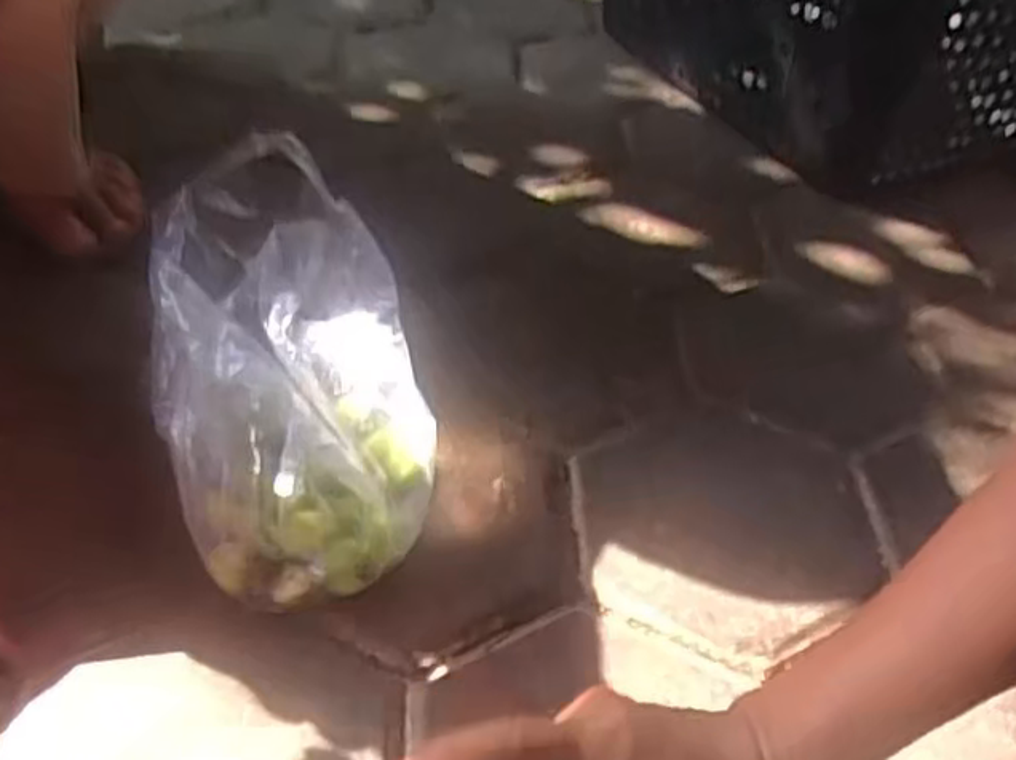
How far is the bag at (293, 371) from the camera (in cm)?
65.7
